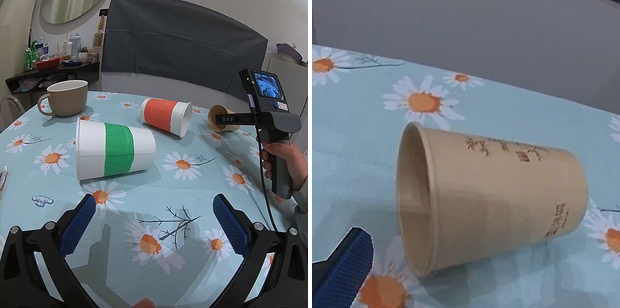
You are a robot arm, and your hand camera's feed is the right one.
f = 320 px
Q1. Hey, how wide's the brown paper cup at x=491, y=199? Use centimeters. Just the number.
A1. 5.7

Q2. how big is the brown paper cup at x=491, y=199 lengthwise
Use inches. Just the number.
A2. 3.9

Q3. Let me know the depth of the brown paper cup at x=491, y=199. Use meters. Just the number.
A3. 0.129

